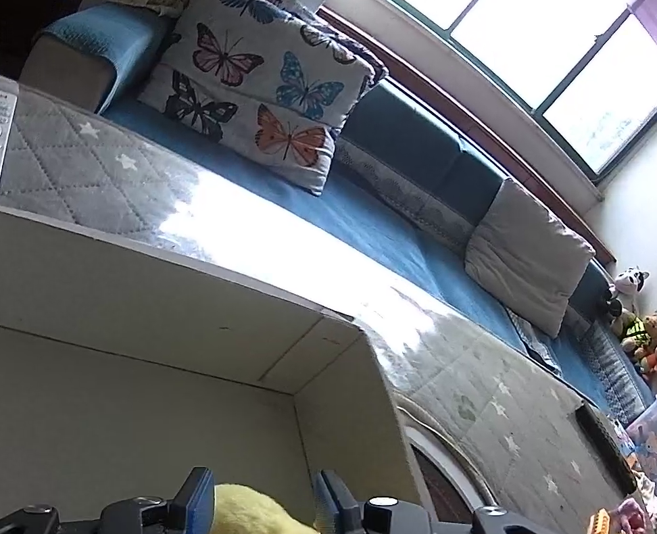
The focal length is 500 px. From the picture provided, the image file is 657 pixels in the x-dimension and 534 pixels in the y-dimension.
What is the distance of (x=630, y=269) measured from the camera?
2.425 metres

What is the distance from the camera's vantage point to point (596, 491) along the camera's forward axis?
0.526m

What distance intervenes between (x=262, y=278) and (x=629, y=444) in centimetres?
188.7

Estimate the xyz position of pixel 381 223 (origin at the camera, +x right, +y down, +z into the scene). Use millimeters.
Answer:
(182, -151, 1712)

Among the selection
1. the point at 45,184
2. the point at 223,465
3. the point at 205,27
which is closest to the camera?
the point at 223,465

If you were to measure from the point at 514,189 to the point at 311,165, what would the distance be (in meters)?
0.949

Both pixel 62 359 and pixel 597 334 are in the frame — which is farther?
pixel 597 334

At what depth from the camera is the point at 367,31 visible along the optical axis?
7.355 feet

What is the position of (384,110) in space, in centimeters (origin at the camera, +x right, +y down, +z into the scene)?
(21.2, -57.7, 177.4)

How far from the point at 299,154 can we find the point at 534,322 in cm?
125.6

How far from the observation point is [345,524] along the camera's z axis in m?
0.100

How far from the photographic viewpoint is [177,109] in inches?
51.82

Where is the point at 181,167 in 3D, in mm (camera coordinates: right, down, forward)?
(-131, -94, 441)

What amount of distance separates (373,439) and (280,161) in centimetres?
127.5

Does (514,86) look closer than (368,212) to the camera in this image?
No

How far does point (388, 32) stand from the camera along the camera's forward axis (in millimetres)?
2260

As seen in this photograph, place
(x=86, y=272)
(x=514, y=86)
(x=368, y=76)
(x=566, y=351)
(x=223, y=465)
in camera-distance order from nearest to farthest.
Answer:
(x=86, y=272) → (x=223, y=465) → (x=368, y=76) → (x=566, y=351) → (x=514, y=86)

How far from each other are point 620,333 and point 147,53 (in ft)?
7.815

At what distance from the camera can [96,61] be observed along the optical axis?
92.8 centimetres

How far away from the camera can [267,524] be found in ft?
0.551

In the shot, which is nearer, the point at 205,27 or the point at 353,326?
the point at 353,326

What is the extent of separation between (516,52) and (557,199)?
2.816 feet

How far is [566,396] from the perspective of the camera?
2.215ft
